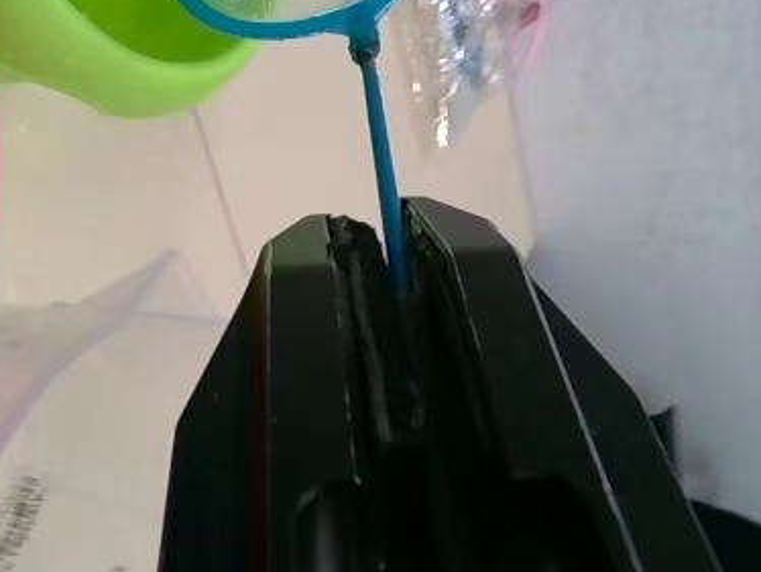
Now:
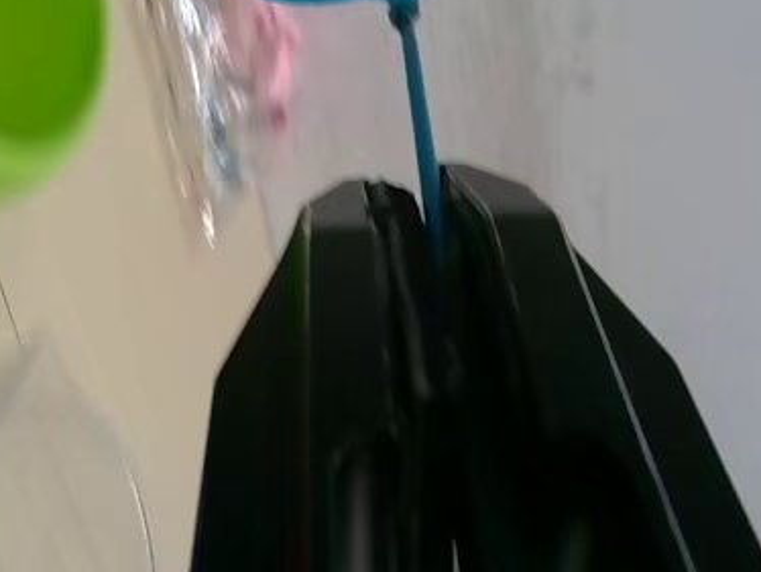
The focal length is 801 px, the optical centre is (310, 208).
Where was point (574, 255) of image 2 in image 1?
on the gripper
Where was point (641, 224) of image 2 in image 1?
out of view
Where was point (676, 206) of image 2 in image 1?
out of view
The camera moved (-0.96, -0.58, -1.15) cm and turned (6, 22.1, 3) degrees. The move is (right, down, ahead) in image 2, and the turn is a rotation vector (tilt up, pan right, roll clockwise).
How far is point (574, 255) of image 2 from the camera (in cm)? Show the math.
In image 1: it moves with the camera, so can't triangulate
Depth ≈ 7.2 cm
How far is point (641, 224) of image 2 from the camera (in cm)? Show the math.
In image 1: out of view, so can't triangulate
Depth ≈ 64.3 cm
